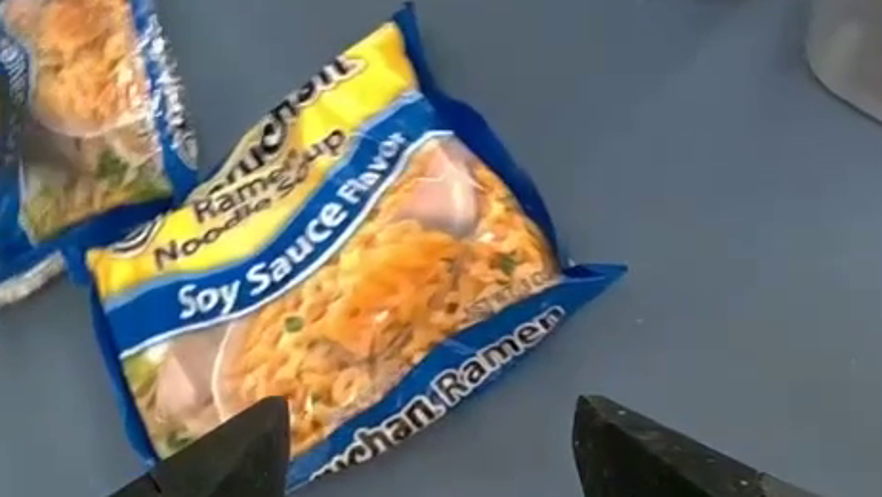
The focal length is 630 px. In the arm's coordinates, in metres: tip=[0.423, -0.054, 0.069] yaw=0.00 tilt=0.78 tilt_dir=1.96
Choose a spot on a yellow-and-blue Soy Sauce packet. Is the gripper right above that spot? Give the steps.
Yellow-and-blue Soy Sauce packet: pixel (352, 270)
Spot straight below the gripper: (515, 469)
Gap right in the picture ≈ -0.032 m
Gap up in the picture ≈ 0.048 m
Picture right, in the arm's axes = (cos(yaw), sin(yaw)) = (cos(0.00), sin(0.00)) = (1.000, 0.000)
Picture up, in the arm's axes = (-sin(yaw), cos(yaw)) = (0.000, 1.000)
Move = gap right × picture right + gap up × picture up = -0.032 × (1.000, 0.000) + 0.048 × (0.000, 1.000) = (-0.032, 0.048) m
Target = tip + move = (0.423, -0.054) + (-0.032, 0.048) = (0.391, -0.006) m
Distance to move = √((-0.032)² + 0.048²) = 0.058 m
Lined up (within 0.02 m)? 0.058 ≥ 0.02, so no
